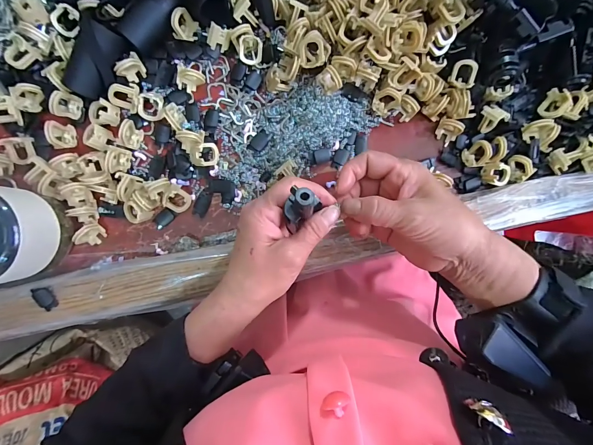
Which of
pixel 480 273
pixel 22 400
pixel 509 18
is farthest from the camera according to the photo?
pixel 22 400

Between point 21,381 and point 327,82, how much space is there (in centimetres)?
81.6

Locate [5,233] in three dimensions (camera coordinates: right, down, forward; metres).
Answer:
(-0.211, 0.008, 0.222)

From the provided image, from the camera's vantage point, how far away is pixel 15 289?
0.902 ft

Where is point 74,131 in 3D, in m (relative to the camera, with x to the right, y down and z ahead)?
(-0.210, -0.087, 0.291)

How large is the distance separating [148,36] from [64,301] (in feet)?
0.83

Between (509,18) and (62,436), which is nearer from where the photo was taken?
(62,436)

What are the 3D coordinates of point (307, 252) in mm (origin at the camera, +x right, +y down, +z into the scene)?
(8, 21, 217)

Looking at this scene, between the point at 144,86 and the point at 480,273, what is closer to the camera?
the point at 480,273

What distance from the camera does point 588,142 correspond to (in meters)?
0.30

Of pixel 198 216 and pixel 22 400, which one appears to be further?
pixel 22 400

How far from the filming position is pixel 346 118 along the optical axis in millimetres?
297

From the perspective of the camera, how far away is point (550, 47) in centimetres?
30.0

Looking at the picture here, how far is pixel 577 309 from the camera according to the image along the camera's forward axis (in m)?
0.21

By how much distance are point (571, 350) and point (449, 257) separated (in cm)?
10.6

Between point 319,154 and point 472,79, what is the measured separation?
0.16 metres

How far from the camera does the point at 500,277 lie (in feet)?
0.71

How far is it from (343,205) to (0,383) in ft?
2.74

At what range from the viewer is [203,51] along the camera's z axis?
29.4cm

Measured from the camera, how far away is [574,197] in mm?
310

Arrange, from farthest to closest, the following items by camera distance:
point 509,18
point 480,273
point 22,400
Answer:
point 22,400 > point 509,18 > point 480,273

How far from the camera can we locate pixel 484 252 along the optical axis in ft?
0.69

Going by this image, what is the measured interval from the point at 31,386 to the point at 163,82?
2.296 ft
